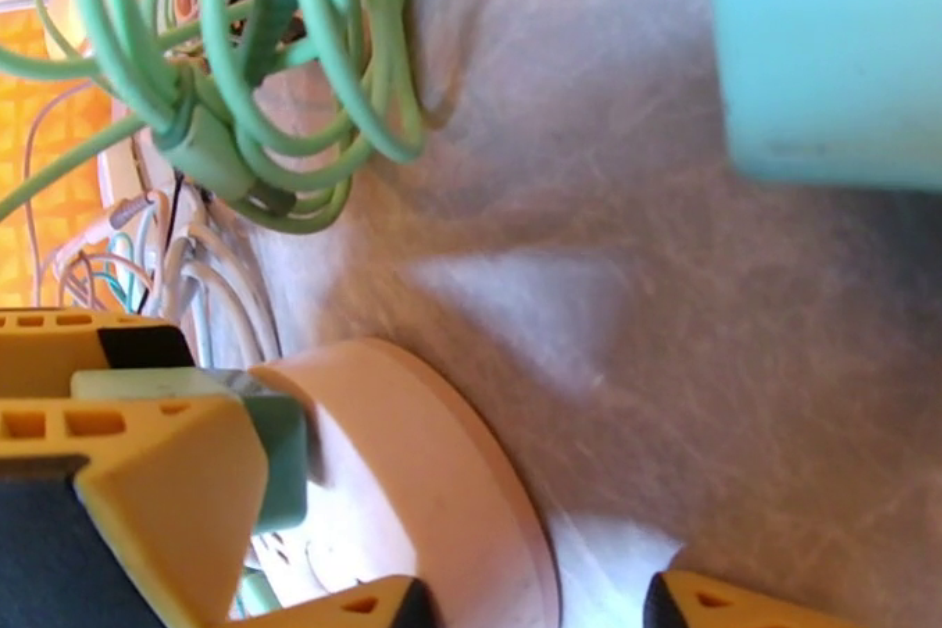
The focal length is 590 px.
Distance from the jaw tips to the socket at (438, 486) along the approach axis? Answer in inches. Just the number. 0.5
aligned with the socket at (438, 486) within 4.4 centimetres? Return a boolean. True
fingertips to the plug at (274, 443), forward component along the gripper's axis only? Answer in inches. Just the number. 0.5
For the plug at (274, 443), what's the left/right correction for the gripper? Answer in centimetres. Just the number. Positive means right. -4.7
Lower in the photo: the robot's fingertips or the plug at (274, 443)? The robot's fingertips
